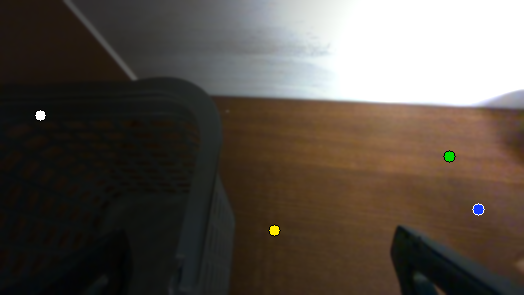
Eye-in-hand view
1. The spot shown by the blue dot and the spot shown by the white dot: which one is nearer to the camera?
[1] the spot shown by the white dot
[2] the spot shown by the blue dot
1
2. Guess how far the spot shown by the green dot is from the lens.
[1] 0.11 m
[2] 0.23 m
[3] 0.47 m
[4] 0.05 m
3
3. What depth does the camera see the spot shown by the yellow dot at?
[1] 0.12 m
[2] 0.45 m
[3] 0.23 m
2
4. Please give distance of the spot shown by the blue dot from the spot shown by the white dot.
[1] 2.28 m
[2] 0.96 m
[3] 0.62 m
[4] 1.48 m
3
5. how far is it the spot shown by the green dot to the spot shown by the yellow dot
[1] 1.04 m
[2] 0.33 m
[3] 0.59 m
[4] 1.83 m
2
